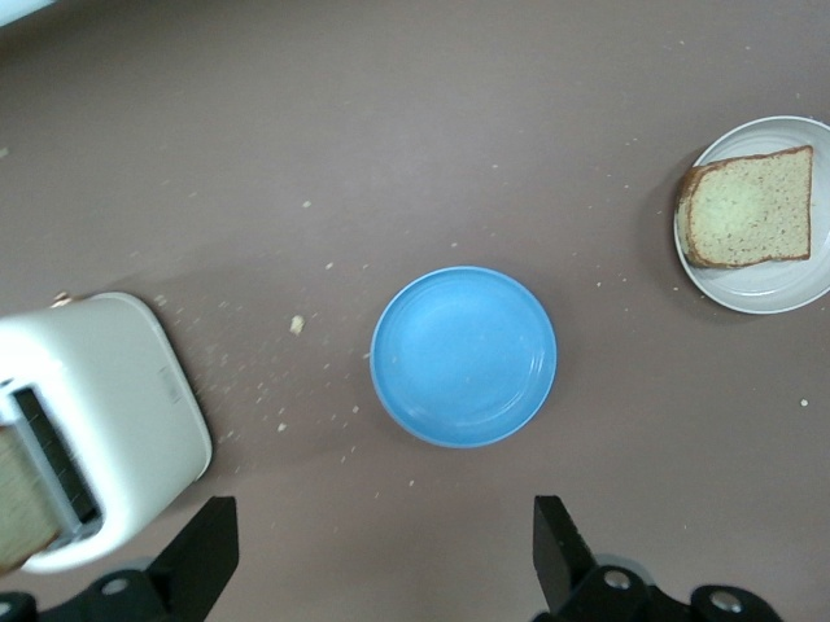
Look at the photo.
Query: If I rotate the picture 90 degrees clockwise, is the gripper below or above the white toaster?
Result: below
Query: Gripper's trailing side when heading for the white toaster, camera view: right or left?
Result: right
